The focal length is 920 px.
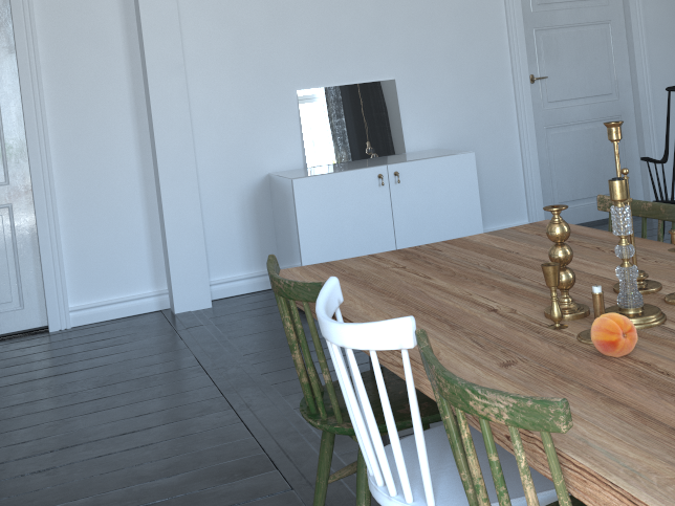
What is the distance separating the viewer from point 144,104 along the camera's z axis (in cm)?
562

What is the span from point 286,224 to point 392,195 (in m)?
0.67

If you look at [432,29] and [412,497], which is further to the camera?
[432,29]

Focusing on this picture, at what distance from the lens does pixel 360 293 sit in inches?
99.8

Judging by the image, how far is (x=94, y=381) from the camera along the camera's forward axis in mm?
4556

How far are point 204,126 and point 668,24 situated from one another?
11.9 ft

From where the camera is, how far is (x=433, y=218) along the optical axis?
226 inches

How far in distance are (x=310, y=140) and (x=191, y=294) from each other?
4.00ft

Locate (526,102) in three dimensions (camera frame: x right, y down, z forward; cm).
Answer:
(134, -106, 645)

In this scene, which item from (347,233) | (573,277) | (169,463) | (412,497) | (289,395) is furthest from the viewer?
(347,233)

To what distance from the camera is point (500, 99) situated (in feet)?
21.0

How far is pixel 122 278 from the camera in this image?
18.8 feet

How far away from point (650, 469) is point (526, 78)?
539 centimetres

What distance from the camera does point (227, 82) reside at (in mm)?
5762

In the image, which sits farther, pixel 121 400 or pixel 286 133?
pixel 286 133

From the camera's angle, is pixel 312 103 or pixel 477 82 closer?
pixel 312 103

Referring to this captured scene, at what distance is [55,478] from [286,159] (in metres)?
2.91

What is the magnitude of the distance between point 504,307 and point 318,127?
3882mm

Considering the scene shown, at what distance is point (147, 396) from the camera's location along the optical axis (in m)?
4.25

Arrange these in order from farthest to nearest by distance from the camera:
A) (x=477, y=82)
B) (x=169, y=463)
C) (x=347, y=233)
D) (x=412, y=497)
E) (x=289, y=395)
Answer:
(x=477, y=82), (x=347, y=233), (x=289, y=395), (x=169, y=463), (x=412, y=497)

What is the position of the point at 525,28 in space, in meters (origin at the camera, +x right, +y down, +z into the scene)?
(1.36, -1.60, 6.46)

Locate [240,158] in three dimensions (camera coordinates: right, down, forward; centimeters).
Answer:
(-62, -60, 586)

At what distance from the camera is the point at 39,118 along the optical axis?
5409 mm
